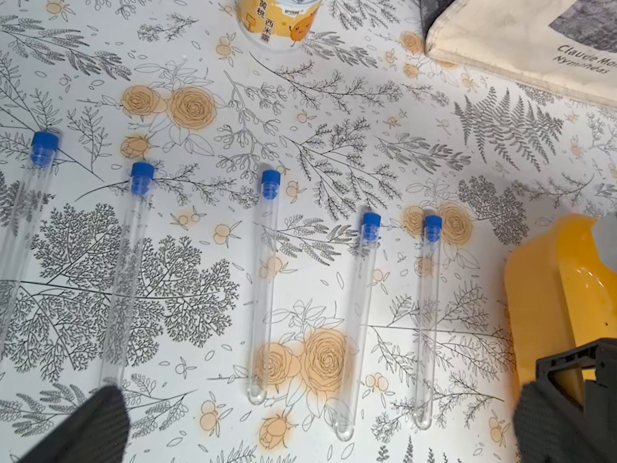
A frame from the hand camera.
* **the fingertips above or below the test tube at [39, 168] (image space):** below
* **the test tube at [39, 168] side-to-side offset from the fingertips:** 199 mm to the left
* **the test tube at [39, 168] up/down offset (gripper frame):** 39 mm down
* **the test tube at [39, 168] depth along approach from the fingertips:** 196 mm
